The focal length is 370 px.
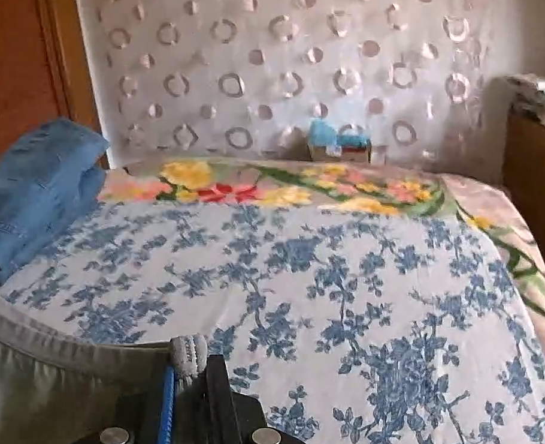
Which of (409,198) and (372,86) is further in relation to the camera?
(372,86)

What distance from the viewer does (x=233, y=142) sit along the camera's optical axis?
2082 mm

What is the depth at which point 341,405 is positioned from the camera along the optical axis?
0.726 ft

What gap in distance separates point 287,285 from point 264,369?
0.324 feet

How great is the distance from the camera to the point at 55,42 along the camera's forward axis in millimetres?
1112

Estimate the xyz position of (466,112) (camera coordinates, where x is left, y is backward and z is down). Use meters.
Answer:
(-1.025, -1.751, -0.589)

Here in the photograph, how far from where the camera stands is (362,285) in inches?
13.12

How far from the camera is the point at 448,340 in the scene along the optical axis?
0.269 meters

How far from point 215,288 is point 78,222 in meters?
0.271

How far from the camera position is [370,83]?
1.823 meters

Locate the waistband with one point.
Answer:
(48,339)

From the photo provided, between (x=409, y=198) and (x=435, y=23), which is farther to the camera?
(x=435, y=23)

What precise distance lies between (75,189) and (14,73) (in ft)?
2.756

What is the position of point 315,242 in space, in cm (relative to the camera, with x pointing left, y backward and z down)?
(-4.5, -40.3, 2.0)

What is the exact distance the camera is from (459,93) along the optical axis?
5.656 feet

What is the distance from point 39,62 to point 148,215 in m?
0.989

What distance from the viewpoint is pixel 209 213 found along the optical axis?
1.552 ft

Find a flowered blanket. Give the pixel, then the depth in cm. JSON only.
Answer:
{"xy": [281, 189], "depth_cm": 123.3}

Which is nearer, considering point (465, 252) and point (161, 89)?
point (465, 252)
